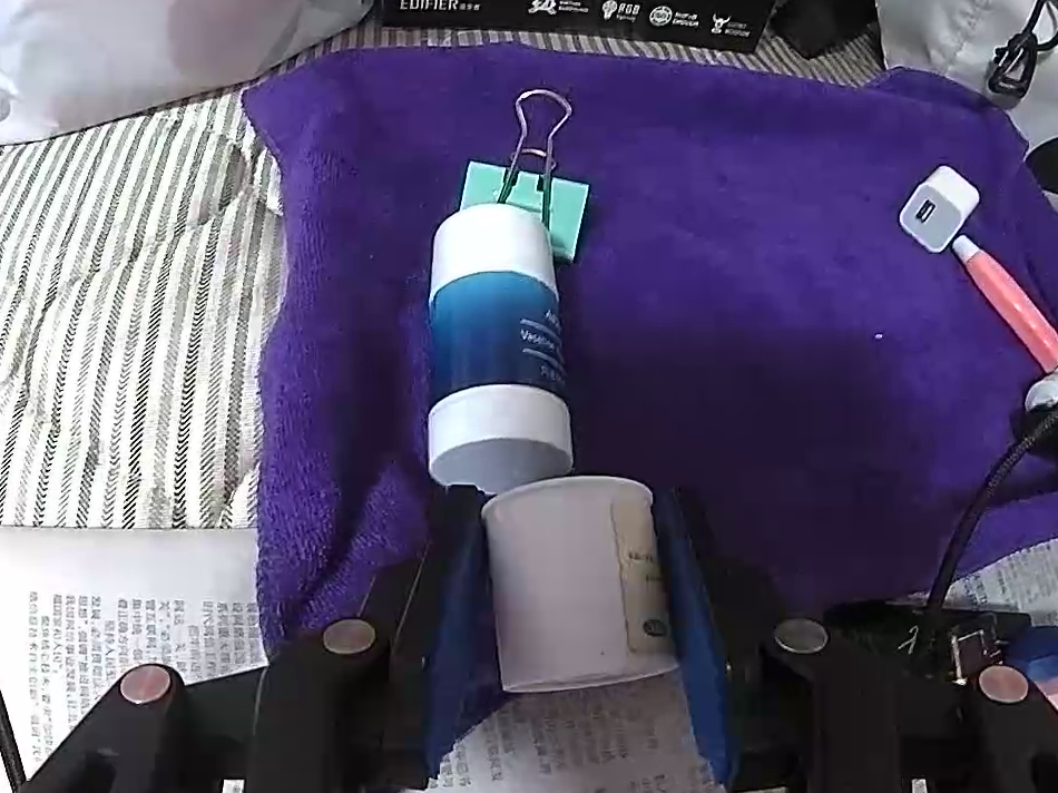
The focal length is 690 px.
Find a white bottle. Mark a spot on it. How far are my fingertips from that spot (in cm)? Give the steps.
Where the fingertips would meet: at (569, 510), depth ≈ 13.1 cm
White bottle: at (499, 349), depth ≈ 16.6 cm
Forward = object depth − fingertip depth = 16.6 − 13.1 = 3.5 cm
Right of the fingertips ≈ -1.7 cm
Down from the fingertips ≈ -3.1 cm
Straight-line distance = √(forward² + right² + down²) = √(3.5² + (-1.7)² + (-3.1)²) = 5.0 cm
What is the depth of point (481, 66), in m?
0.244
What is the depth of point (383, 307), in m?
0.195
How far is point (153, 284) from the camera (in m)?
0.203
